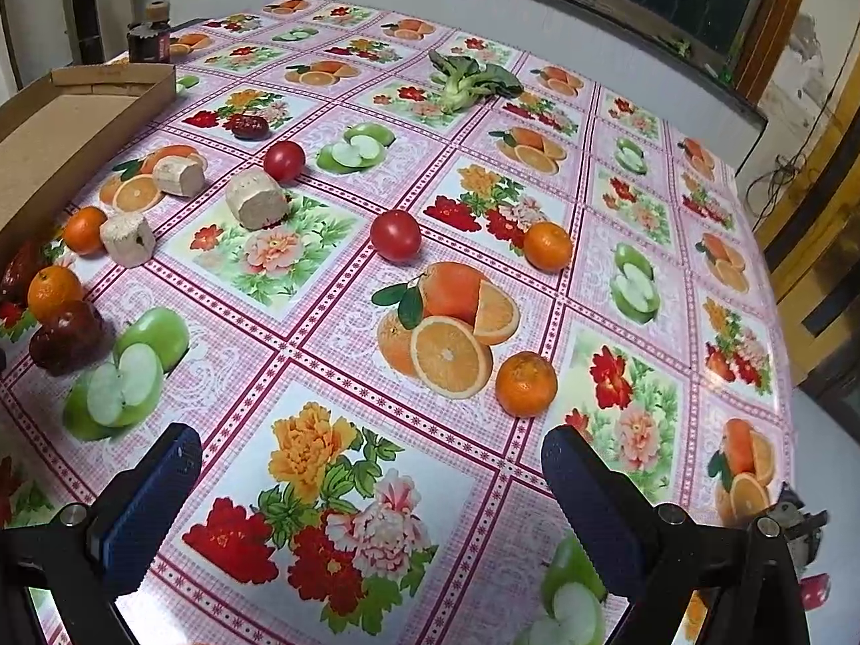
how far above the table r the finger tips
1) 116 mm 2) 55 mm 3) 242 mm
2) 55 mm

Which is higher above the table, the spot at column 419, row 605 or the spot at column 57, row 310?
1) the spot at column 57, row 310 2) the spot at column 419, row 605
1) the spot at column 57, row 310

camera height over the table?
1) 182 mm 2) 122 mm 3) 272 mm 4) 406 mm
1) 182 mm

